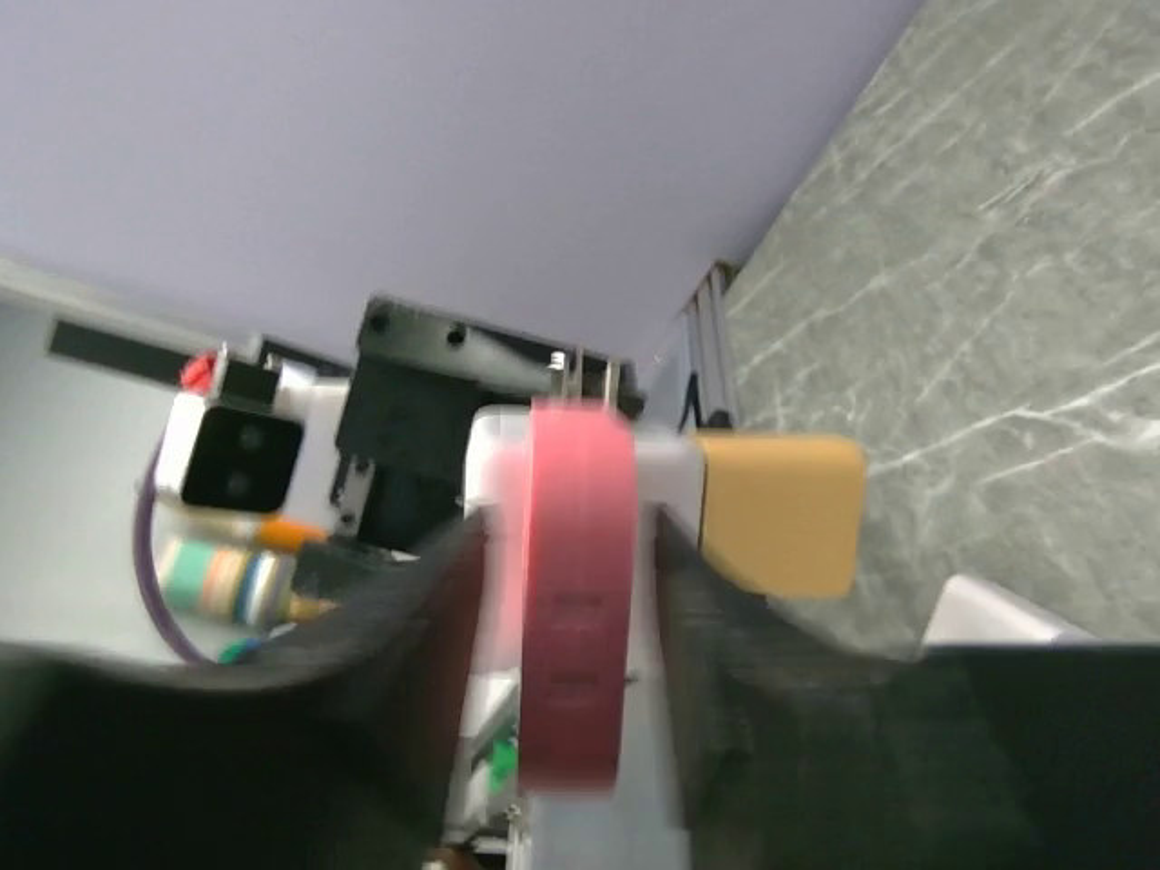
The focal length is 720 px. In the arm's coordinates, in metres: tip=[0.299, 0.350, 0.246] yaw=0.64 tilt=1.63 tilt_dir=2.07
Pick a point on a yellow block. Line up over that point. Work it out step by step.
Yellow block: pixel (783, 493)
Where the gripper would land: right of the image
Error right in the image ≈ -0.004 m
Error up in the image ≈ 0.035 m
Image right, in the arm's axes = (cos(yaw), sin(yaw)) = (cos(0.64), sin(0.64)) = (0.802, 0.597)
Image up, in the arm's axes = (-sin(yaw), cos(yaw)) = (-0.597, 0.802)
Move = error right × image right + error up × image up = -0.004 × (0.802, 0.597) + 0.035 × (-0.597, 0.802) = (-0.024, 0.026) m
Goal = tip + move = (0.299, 0.350) + (-0.024, 0.026) = (0.275, 0.376) m
Distance to move = √((-0.024)² + 0.026²) = 0.035 m
Lined up before moving (within 0.02 m)? 0.035 ≥ 0.02, so no
